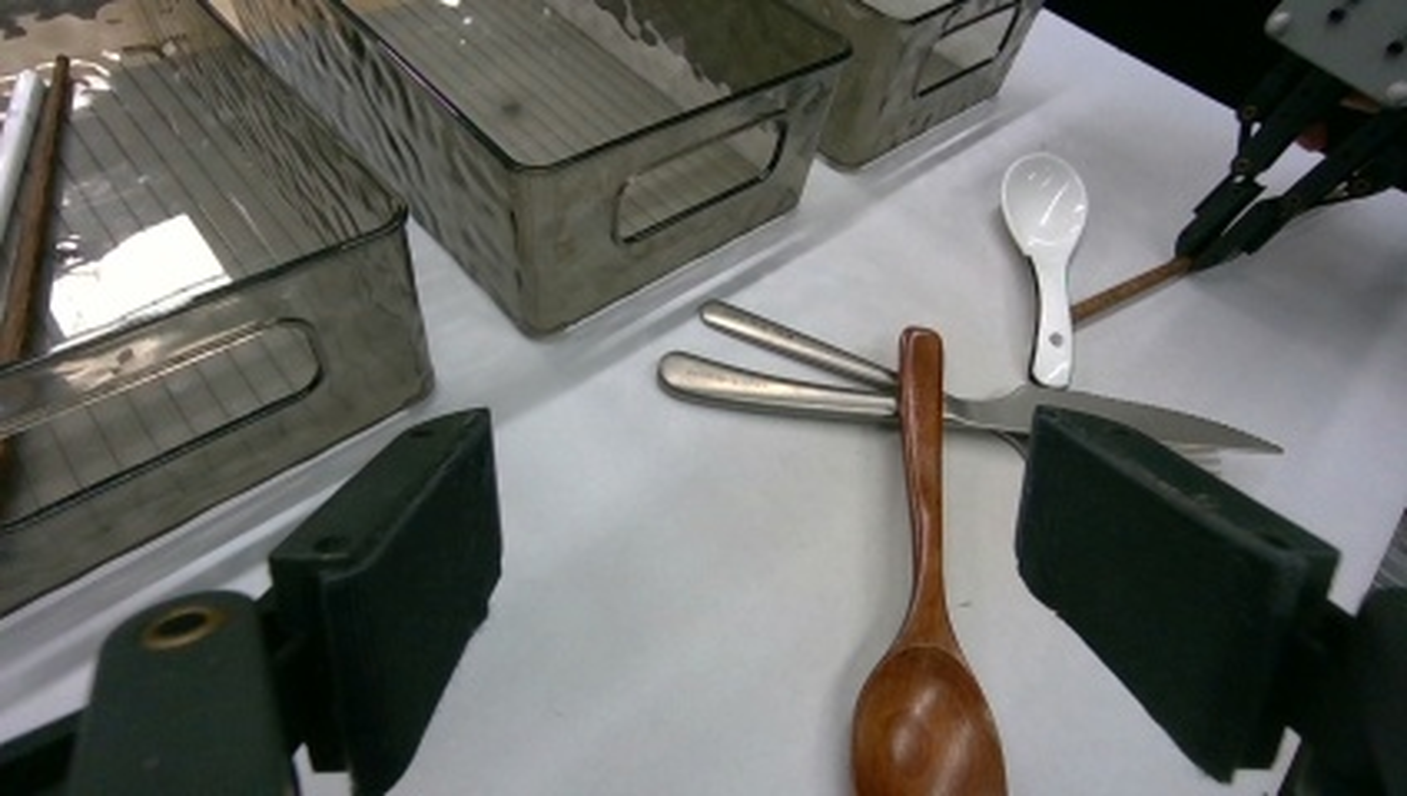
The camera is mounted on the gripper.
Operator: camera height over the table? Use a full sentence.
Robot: The camera is 21.1 centimetres above the table.
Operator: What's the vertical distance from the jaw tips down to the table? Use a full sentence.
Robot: To bring its tips level with the table, the hand must descend 11.7 centimetres.
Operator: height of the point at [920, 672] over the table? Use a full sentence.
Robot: Relative to the table, the height of the point at [920, 672] is 1.8 centimetres.
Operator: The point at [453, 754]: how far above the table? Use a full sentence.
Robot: The point at [453, 754] is 0.0 centimetres above the table.
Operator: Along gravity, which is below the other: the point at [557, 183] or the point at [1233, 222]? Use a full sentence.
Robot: Of the point at [557, 183] and the point at [1233, 222], the point at [1233, 222] is lower.
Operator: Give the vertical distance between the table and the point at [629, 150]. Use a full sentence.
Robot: Measured up from the table, the point at [629, 150] is at 7.3 centimetres.
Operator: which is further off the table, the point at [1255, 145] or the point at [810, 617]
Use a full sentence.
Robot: Of the point at [1255, 145] and the point at [810, 617], the point at [1255, 145] is higher.
